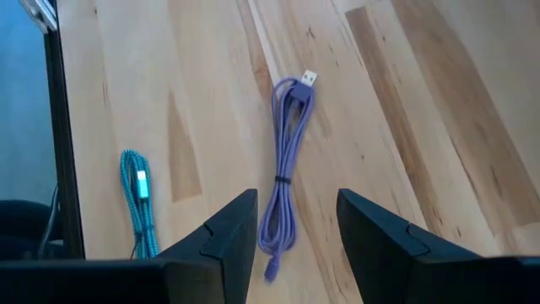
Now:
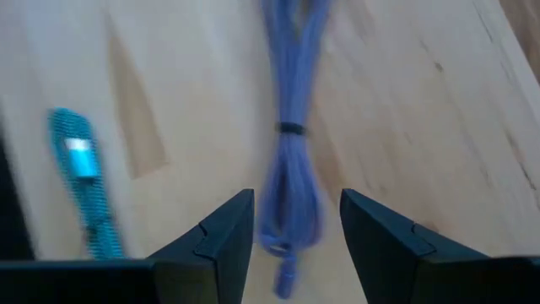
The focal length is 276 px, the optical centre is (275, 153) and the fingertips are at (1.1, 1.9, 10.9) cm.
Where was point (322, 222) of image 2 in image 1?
[296, 236]
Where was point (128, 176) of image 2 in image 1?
[171, 200]
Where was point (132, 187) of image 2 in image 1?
[172, 208]
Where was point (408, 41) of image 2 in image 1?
[349, 142]
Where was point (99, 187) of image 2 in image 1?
[148, 205]
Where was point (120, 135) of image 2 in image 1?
[168, 173]
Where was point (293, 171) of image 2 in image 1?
[282, 202]
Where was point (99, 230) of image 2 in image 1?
[145, 234]
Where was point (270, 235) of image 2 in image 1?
[265, 241]
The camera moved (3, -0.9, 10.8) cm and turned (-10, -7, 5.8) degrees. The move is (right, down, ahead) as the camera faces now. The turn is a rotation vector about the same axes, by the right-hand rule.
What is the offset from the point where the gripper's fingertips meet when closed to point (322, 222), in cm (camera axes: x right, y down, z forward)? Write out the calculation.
Same point in image 1: (296, 236)
Lens distortion: small
Without the rotation = (296, 236) rotated by (10, 7, -5.8) degrees = (335, 182)
Parallax in y = 182 - 222 = -40 px
Pixels from centre = 182 - 153 = 29 px
Depth = (focal length * move down - pixels from centre * move ahead) / parallax = (276 * (-0.9) - 29 * 10.8) / (-40) = (-248.4 - 313.2) / (-40) = -561.6 / (-40) = 14.0 cm
Right of the camera = (x - centre x) * depth / focal length = (322 - 275) * 14.0 / 276 = 2.4 cm
Down from the camera = (y - centre y) * depth / focal length = (222 - 153) * 14.0 / 276 = 3.5 cm
Offset = (right, down, depth) - fingertips = (2.4, 3.5, 14.0) - (1.1, 1.9, 10.9) = (1.3, 1.6, 3.1) cm
Between the fingers? no
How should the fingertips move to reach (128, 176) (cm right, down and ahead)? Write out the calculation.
Same point in image 1: (171, 200)
Lens distortion: small
Without the rotation = (171, 200) rotated by (10, 7, -5.8) degrees = (212, 159)
Parallax in x = 212 - 128 = 84 px
Pixels from centre = 212 - 275 = -63 px
Depth = (focal length * move right - pixels from centre * move ahead) / parallax = (276 * 3 - (-63) * 10.8) / 84 = (828 - (-680.4)) / 84 = 1508.4 / 84 = 18.0 cm
Right of the camera = (x - centre x) * depth / focal length = (128 - 275) * 18.0 / 276 = -9.6 cm
Down from the camera = (y - centre y) * depth / focal length = (176 - 153) * 18.0 / 276 = 1.5 cm
Offset = (right, down, depth) - fingertips = (-9.6, 1.5, 18.0) - (1.1, 1.9, 10.9) = (-10.7, -0.4, 7.1) cm
Between the fingers? no
